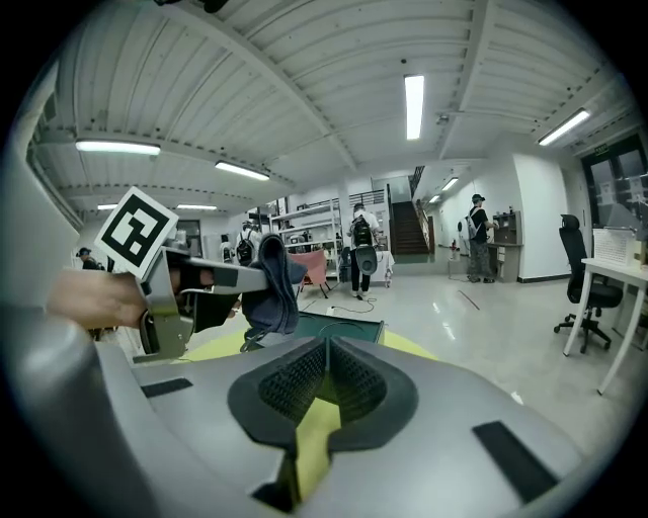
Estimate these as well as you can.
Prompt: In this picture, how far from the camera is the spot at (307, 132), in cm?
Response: about 219.4 cm

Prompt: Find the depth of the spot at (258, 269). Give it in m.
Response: about 0.177 m

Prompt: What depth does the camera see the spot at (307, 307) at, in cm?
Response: about 238.6 cm

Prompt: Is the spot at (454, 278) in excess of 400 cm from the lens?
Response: no

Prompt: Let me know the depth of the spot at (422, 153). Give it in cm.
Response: about 286.0 cm

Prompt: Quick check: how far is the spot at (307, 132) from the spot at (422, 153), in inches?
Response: about 106.6 in

